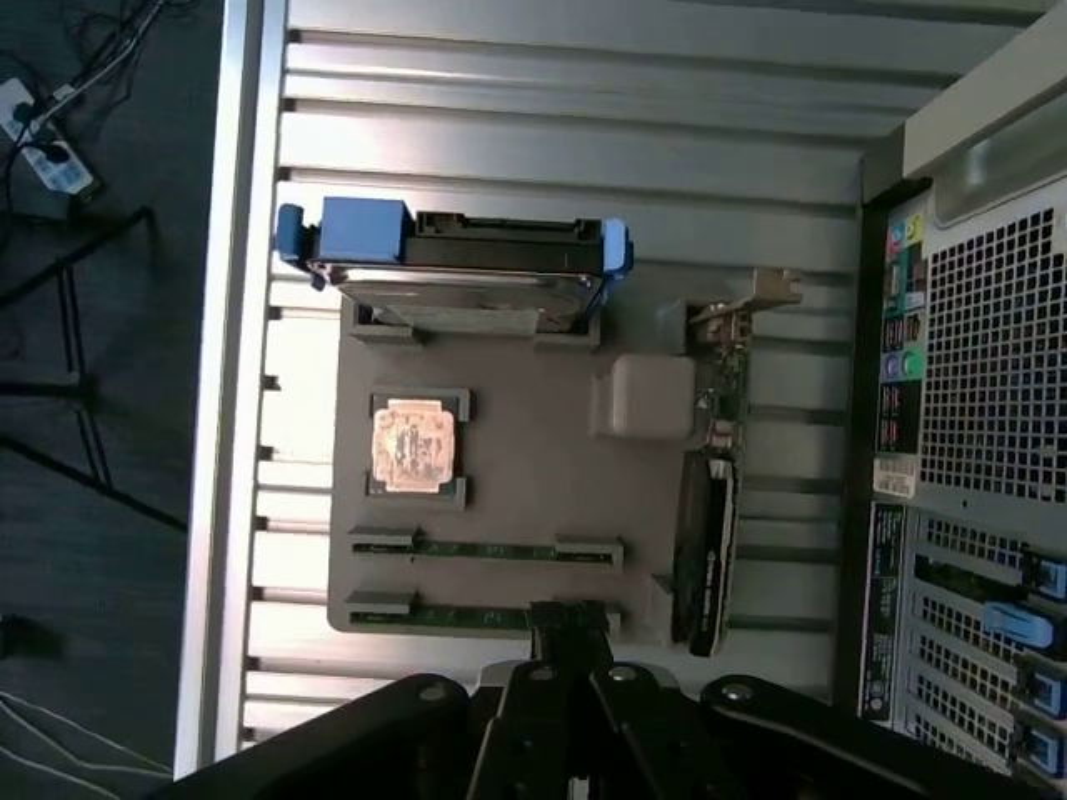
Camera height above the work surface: 0.37 meters
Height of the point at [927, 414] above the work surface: 0.06 meters
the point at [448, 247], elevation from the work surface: 0.15 meters
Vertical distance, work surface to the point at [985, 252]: 0.10 meters
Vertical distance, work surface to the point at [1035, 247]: 0.12 meters
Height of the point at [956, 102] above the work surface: 0.09 meters
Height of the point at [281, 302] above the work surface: 0.00 meters
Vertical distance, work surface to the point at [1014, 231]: 0.11 meters
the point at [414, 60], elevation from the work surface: 0.00 meters
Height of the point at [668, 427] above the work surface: 0.14 meters
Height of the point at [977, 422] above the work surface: 0.10 meters
